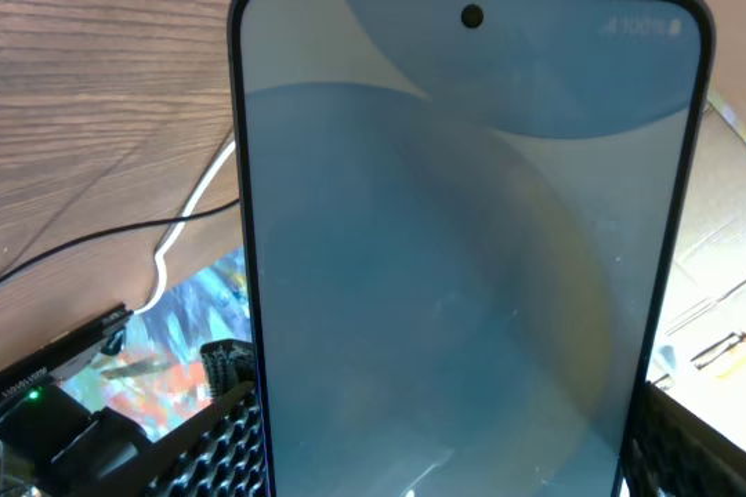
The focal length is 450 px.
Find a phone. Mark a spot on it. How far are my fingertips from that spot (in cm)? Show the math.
Where the fingertips would meet: pixel (429, 408), depth ≈ 9.5 cm
Phone: pixel (467, 131), depth ≈ 7.4 cm
Ahead = object depth − fingertip depth = 7.4 − 9.5 = -2.1 cm
Right of the fingertips ≈ 0.7 cm
Down from the fingertips ≈ -5.3 cm
Distance = √(ahead² + right² + down²) = √((-2.1)² + 0.7² + (-5.3)²) = 5.7 cm
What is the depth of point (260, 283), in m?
0.082
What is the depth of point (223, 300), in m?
1.100
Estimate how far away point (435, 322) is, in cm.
8.4
